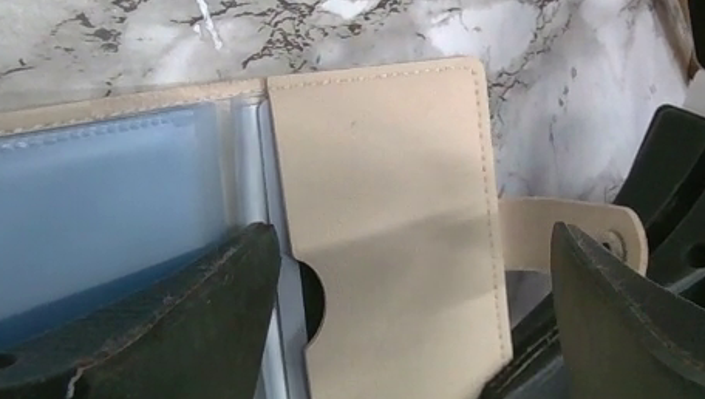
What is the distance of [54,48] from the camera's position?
0.120 metres

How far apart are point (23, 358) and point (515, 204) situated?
0.413 ft

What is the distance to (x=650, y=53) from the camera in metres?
0.369

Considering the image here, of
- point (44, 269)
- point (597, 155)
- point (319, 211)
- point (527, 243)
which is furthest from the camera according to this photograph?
point (597, 155)

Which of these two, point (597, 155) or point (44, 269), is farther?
point (597, 155)

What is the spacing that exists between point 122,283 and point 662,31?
1.217 feet

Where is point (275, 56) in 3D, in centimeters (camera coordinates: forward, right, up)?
(15.7, -1.7, 3.3)

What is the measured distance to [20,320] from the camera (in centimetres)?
11.2

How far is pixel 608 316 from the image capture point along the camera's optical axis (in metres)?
0.094

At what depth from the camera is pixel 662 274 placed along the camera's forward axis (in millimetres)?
189

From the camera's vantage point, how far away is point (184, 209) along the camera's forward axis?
0.432 feet

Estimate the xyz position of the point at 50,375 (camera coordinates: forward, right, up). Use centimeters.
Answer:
(7.2, -3.0, -1.7)

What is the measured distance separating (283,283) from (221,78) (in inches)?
1.88

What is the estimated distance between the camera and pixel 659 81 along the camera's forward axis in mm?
387

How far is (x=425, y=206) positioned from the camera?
166 millimetres

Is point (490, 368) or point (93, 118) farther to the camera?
point (490, 368)

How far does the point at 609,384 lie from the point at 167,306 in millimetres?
64

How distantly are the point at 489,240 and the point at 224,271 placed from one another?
8.1 centimetres

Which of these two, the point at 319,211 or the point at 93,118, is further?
the point at 319,211

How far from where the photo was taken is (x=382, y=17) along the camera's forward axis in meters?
0.184

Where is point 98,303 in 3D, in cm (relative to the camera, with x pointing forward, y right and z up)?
(12.0, -4.2, -1.7)

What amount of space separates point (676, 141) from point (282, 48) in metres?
0.136

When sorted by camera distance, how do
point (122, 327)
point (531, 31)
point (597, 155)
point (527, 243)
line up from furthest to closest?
point (597, 155)
point (531, 31)
point (527, 243)
point (122, 327)
